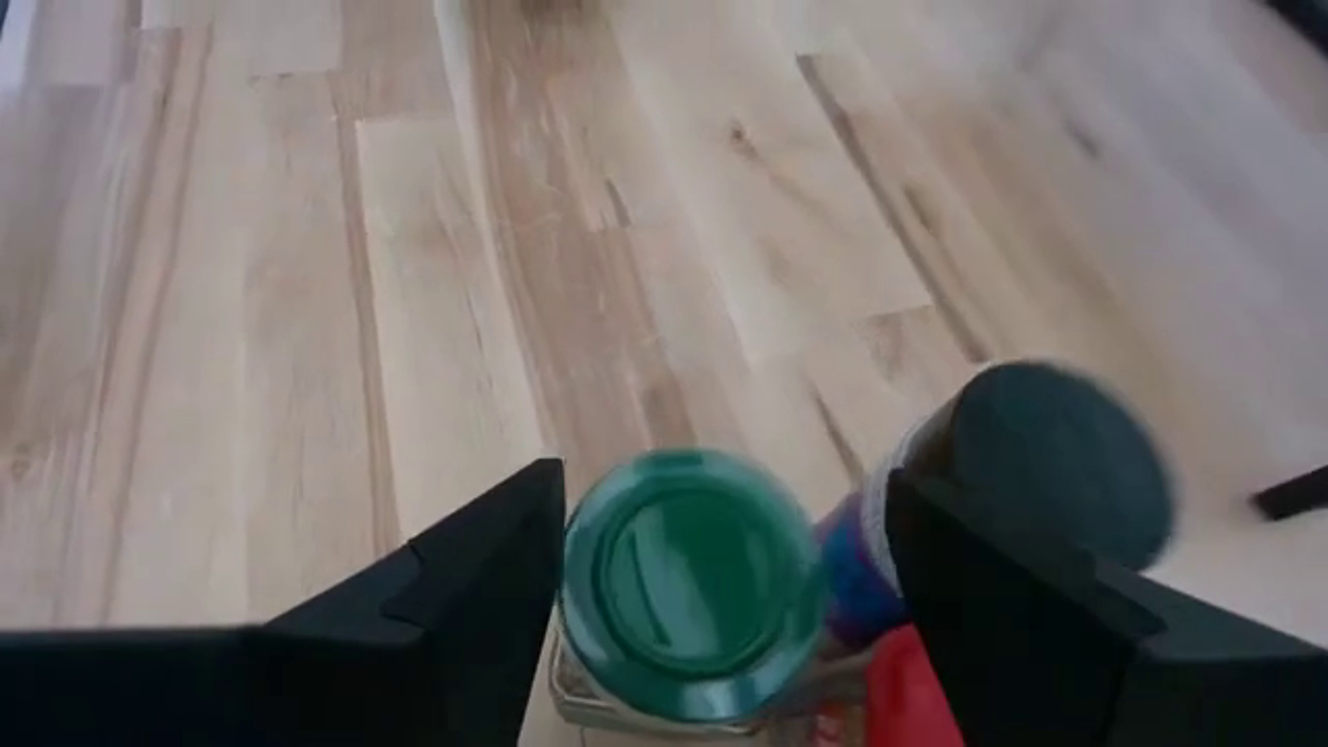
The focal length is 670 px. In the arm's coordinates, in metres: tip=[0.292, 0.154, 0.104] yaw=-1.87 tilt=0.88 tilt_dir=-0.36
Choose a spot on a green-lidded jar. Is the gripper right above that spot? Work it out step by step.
Green-lidded jar: pixel (696, 561)
Going straight down, the gripper lands at: (722, 509)
Offset right in the image ≈ -0.006 m
Offset up in the image ≈ -0.009 m
Image right, in the arm's axes = (cos(yaw), sin(yaw)) = (cos(-1.87), sin(-1.87)) = (-0.295, -0.956)
Image up, in the arm's axes = (-sin(yaw), cos(yaw)) = (0.956, -0.295)
Move = offset right * image right + offset up * image up = -0.006 * (-0.295, -0.956) + (-0.009) * (0.956, -0.295) = (-0.007, 0.008) m
Target = tip + move = (0.292, 0.154) + (-0.007, 0.008) = (0.285, 0.162) m
Distance to move = sqrt((-0.007)^2 + 0.008^2) = 0.011 m
Lined up (within 0.02 m)? 0.011 < 0.02, so yes
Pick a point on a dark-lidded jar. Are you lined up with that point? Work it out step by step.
Dark-lidded jar: pixel (1048, 461)
Going straight down, the gripper lands at: (722, 509)
Offset right in the image ≈ 0.061 m
Offset up in the image ≈ 0.009 m
Image right, in the arm's axes = (cos(yaw), sin(yaw)) = (cos(-1.87), sin(-1.87)) = (-0.295, -0.956)
Image up, in the arm's axes = (-sin(yaw), cos(yaw)) = (0.956, -0.295)
Move = offset right * image right + offset up * image up = 0.061 * (-0.295, -0.956) + 0.009 * (0.956, -0.295) = (-0.009, -0.061) m
Target = tip + move = (0.292, 0.154) + (-0.009, -0.061) = (0.283, 0.093) m
Distance to move = sqrt((-0.009)^2 + (-0.061)^2) = 0.062 m
Lined up (within 0.02 m)? 0.062 >= 0.02, so no
